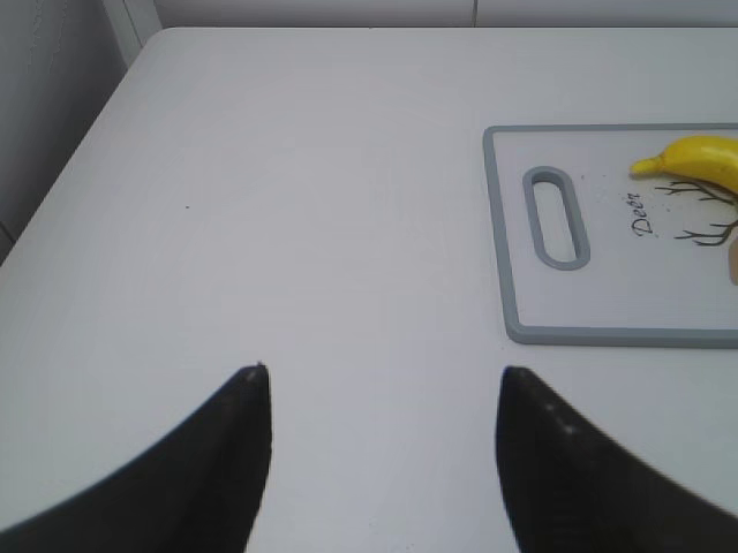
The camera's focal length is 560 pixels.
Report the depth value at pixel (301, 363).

37.4 centimeters

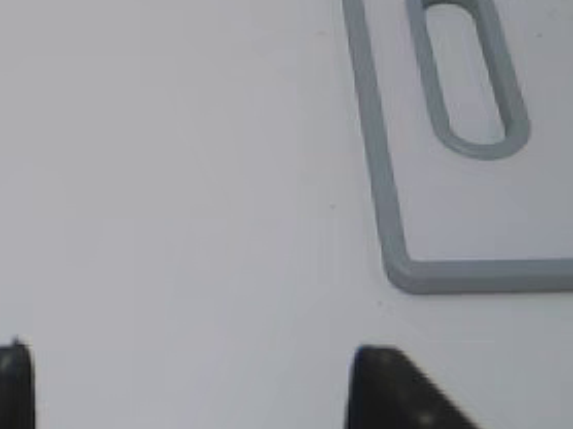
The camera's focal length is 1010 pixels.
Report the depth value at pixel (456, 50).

46.4 centimeters

